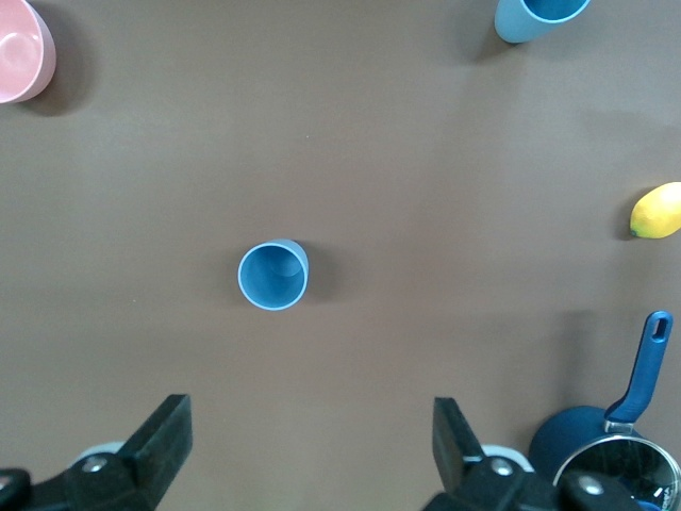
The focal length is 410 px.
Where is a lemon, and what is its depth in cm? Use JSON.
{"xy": [658, 211], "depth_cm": 50.6}
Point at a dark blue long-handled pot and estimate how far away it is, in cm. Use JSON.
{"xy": [607, 447], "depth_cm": 52.2}
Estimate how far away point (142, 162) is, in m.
0.544
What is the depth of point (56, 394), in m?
0.611
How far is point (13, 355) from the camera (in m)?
0.599
